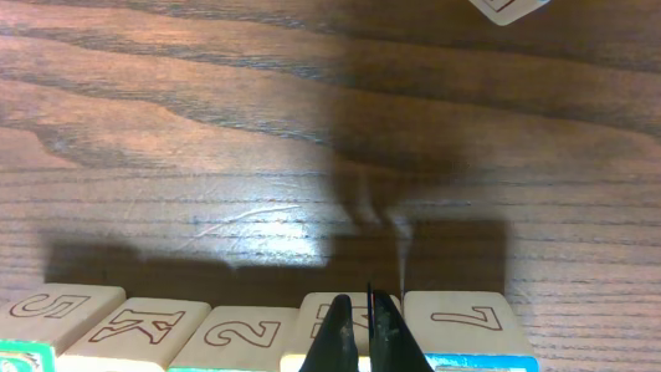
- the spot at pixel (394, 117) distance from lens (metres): 0.111
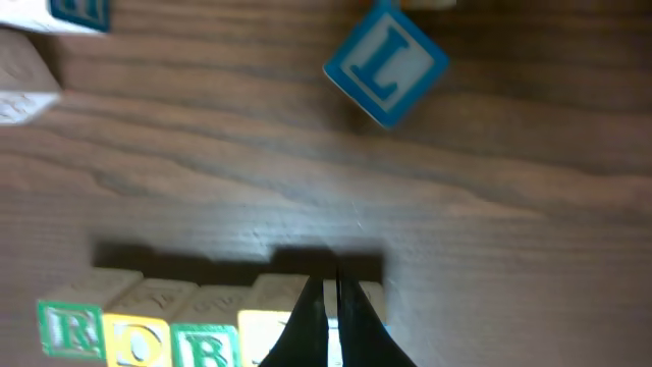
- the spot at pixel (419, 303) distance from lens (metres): 0.158
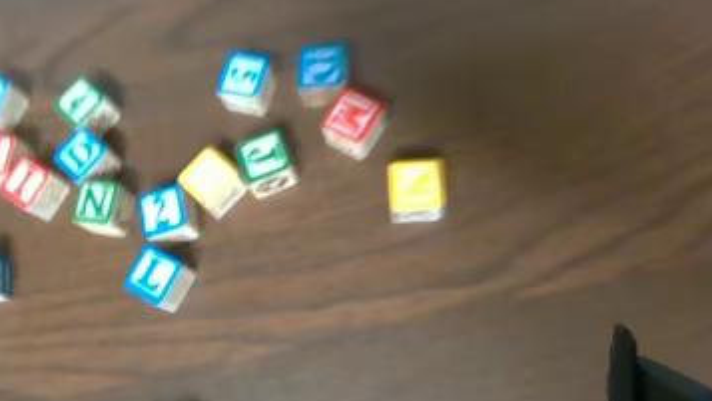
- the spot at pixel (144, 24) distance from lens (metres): 0.491
